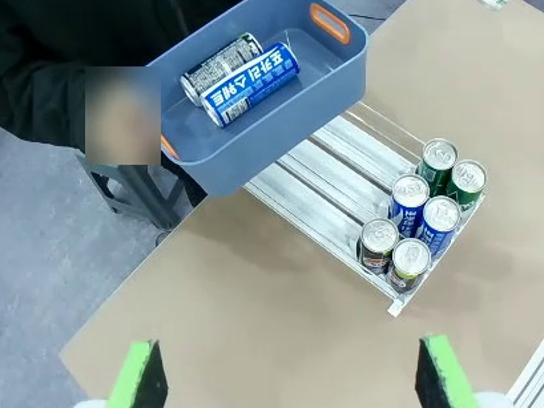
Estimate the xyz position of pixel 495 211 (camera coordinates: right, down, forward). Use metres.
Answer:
(0.376, 0.014, 0.747)

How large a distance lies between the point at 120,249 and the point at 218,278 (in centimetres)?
116.1

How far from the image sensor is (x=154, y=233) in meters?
1.832

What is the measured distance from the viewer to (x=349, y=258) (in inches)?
29.57

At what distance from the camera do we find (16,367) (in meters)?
1.654

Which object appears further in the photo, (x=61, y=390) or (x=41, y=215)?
(x=41, y=215)

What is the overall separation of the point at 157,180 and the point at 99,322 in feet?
3.785

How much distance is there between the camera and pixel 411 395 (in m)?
0.656

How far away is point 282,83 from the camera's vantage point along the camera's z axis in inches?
25.20

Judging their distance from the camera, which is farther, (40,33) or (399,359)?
(399,359)

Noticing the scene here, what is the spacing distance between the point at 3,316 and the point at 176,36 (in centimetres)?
162.5

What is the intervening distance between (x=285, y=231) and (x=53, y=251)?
1.423 metres

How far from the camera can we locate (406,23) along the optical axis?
0.940 meters

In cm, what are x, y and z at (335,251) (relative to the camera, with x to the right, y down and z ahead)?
(10.2, 7.7, 75.9)

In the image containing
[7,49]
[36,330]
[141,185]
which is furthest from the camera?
[36,330]

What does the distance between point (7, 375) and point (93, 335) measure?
125.0 centimetres

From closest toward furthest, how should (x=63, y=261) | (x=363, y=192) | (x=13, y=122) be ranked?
1. (x=13, y=122)
2. (x=363, y=192)
3. (x=63, y=261)

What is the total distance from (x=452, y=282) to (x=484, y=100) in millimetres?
366

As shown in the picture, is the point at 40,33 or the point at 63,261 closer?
the point at 40,33

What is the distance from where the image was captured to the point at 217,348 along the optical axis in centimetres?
72.9

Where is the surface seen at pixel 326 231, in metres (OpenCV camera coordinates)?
(0.089, 0.046, 0.776)

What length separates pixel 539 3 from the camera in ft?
6.836

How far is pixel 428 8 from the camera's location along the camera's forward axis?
3.116ft
